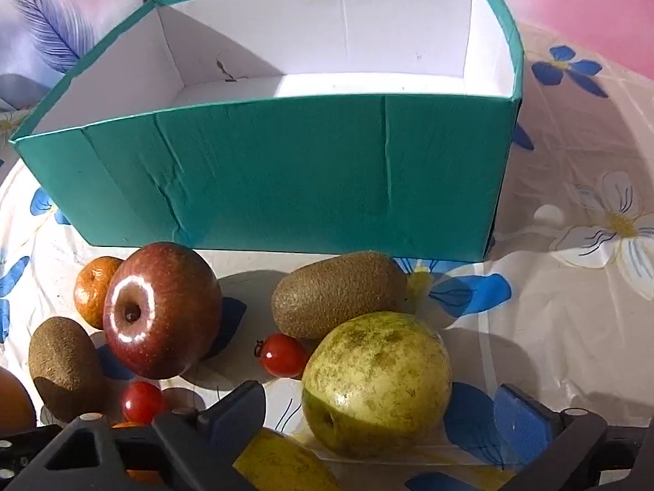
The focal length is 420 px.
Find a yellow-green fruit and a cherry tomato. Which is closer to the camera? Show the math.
Yellow-green fruit: pixel (377, 382), depth ≈ 14.4 cm
Cherry tomato: pixel (282, 356), depth ≈ 19.6 cm
Depths: 14.4 < 19.6
Closer to the camera: yellow-green fruit
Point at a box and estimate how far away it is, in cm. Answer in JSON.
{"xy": [320, 109], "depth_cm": 15.0}
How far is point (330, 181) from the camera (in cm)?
18.4
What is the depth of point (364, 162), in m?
0.173
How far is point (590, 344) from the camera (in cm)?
20.5
